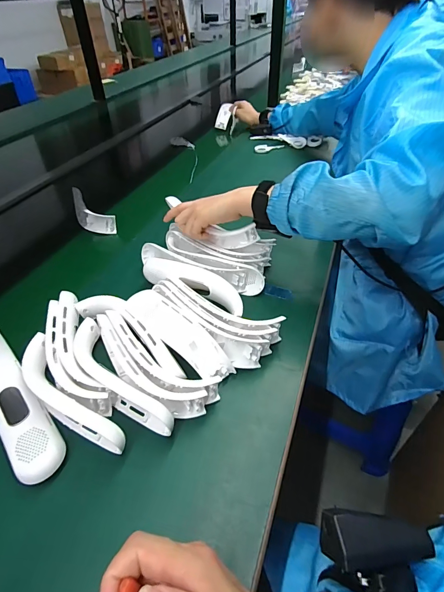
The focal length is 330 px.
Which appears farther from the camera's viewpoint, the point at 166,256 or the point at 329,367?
the point at 329,367

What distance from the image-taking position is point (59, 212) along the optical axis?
5.086 ft

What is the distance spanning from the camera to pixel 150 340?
425 mm

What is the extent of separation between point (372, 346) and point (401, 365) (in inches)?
4.68

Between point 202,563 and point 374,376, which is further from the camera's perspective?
point 374,376

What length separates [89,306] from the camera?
49.3cm

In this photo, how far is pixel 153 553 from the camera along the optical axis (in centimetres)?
20.3

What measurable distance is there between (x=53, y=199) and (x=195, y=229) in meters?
1.294

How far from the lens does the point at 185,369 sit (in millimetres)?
407

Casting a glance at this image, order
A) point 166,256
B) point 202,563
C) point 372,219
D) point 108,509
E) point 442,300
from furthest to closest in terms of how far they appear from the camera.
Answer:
point 442,300, point 166,256, point 372,219, point 108,509, point 202,563

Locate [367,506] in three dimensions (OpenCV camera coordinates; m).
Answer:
(0.406, 0.587, 0.978)

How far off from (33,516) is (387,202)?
0.516m

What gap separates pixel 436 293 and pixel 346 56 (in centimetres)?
51.4

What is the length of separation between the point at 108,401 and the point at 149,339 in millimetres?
87

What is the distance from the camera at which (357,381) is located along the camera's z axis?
2.457 feet

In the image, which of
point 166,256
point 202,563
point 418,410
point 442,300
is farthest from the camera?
point 418,410

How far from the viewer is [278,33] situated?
4.109ft

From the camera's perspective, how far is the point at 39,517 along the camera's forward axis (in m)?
0.340

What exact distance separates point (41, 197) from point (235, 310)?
139.2 cm

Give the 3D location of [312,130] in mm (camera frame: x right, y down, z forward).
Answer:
(266, -491, 976)

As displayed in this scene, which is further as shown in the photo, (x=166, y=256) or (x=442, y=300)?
(x=442, y=300)

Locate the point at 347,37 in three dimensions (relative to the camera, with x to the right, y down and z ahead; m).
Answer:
(0.245, -0.507, 0.641)

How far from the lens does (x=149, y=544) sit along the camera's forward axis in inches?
8.18
